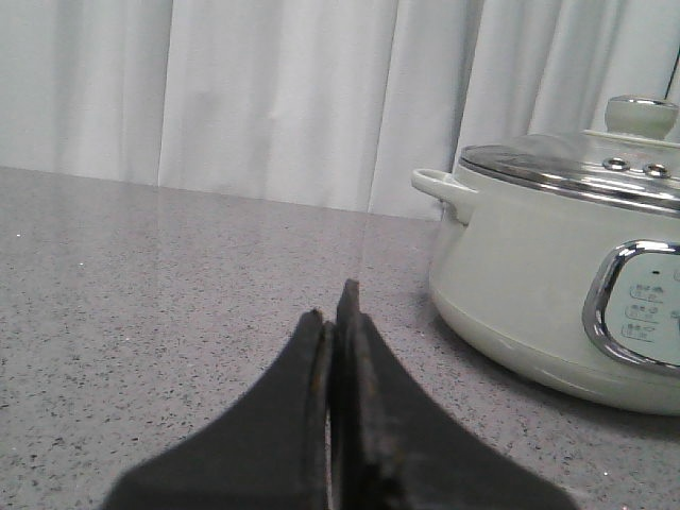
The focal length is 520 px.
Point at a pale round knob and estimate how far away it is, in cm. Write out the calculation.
Position in the image: (648, 117)
Endpoints: (638, 135), (643, 98)
Size in the image = √((643 − 638)² + (135 − 98)²) = 37 px
Physical size ≈ 2.5 cm
Depth = focal length × physical size ÷ size in the image = 520 × 2.5 ÷ 37 = 35.1 cm
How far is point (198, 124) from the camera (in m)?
0.756
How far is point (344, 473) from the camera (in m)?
0.084
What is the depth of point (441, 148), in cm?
77.4
